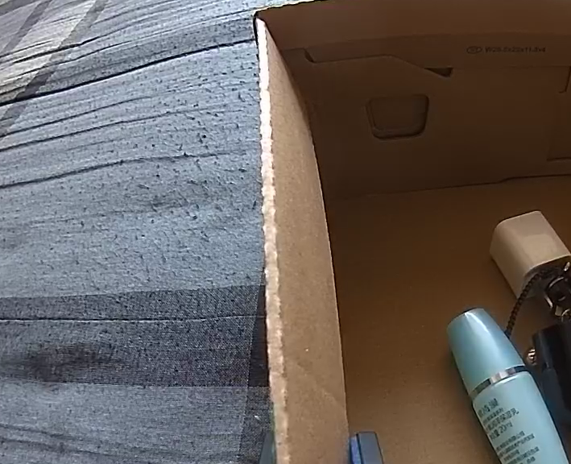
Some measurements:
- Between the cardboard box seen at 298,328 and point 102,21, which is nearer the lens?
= cardboard box seen at 298,328
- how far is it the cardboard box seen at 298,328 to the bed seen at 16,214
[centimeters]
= 29.7
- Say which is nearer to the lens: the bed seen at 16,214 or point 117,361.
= point 117,361
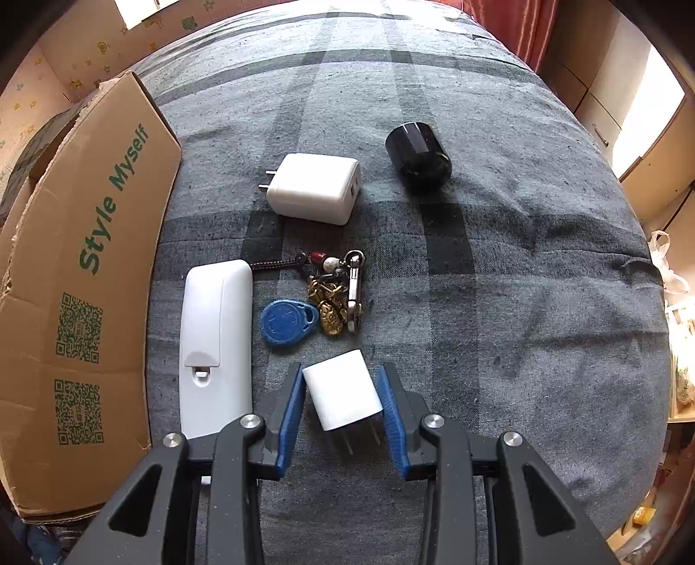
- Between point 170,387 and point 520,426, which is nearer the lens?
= point 520,426
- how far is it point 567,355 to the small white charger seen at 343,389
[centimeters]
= 13.5
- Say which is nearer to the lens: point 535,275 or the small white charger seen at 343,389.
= small white charger seen at 343,389
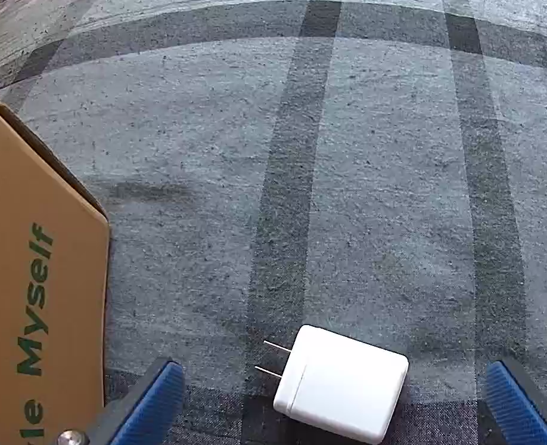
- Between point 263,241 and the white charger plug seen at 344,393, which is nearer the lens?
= white charger plug seen at 344,393
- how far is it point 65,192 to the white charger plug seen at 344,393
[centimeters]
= 16.3
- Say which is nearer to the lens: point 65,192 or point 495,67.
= point 65,192
